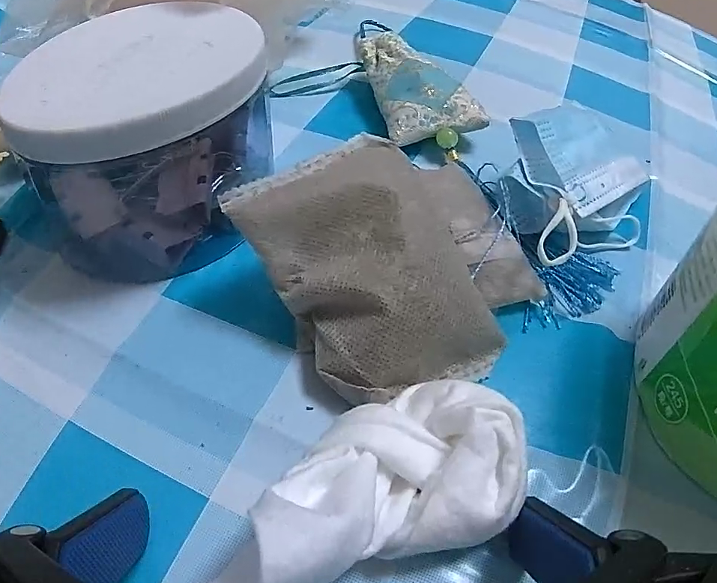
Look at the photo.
Operator: What's the distance from my viewpoint to the knotted white cloth seen at column 402, row 494 (millimetres)?
Robot: It's about 120 mm away.
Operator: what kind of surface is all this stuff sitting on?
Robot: It's sitting on a table covered with a blue and white checked cloth.
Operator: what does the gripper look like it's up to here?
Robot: It looks like it's lining up on the knotted white cloth, which lies between its open jaws, probably to pick it up.
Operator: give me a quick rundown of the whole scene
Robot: A cluttered tabletop with a white-lidded clear jar at the upper left, grey-brown pouches in the middle and a knotted white cloth in front of them. Behind the pouches are a patterned sachet with a tassel and a crumpled light blue face mask. A green and white container is cut off at the right edge, and two dark gripper tips show at the bottom.
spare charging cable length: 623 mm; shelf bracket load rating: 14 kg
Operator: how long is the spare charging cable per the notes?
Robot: The spare charging cable is listed as 623 mm long.
